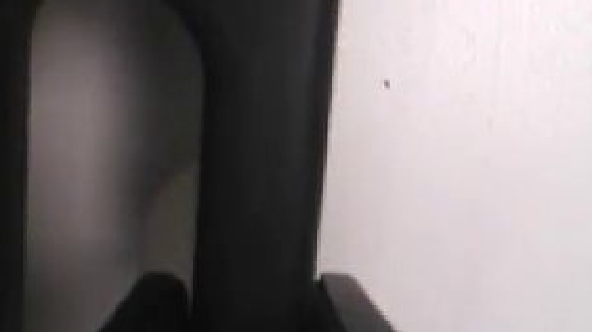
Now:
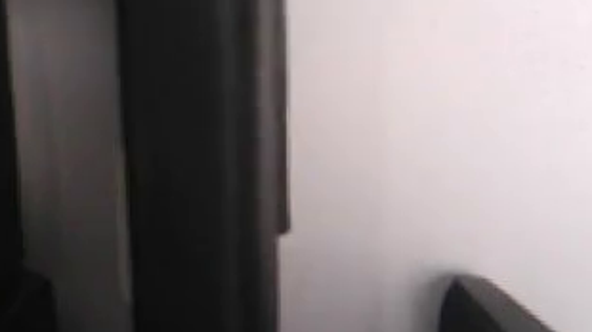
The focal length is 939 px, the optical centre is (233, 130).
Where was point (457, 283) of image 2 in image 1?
on the gripper
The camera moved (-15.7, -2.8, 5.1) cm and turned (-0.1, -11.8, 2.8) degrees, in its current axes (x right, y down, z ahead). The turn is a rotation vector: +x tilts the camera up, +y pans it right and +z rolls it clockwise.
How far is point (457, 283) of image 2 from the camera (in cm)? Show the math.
Same point in image 1: it moves with the camera, so can't triangulate
Depth by eye: about 11.5 cm
